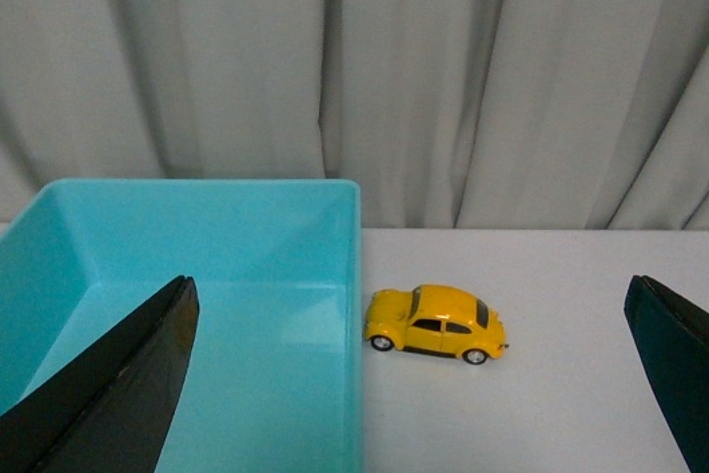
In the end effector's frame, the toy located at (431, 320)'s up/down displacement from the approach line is 21.9 cm down.
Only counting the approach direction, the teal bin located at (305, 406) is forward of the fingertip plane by 15.6 cm.
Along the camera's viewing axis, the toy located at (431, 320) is 38.6 cm out.
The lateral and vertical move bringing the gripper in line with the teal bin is 4.3 cm to the left and 25.4 cm down.
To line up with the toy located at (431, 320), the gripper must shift right.
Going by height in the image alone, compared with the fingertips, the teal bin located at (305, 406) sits lower.
